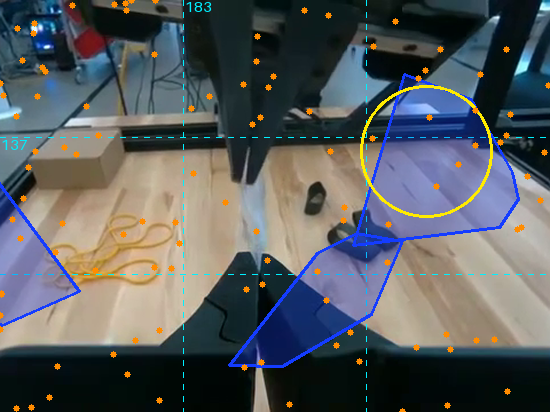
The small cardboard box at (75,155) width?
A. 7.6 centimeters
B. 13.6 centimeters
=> B. 13.6 centimeters
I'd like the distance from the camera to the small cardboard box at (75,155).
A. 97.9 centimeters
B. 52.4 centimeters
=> B. 52.4 centimeters
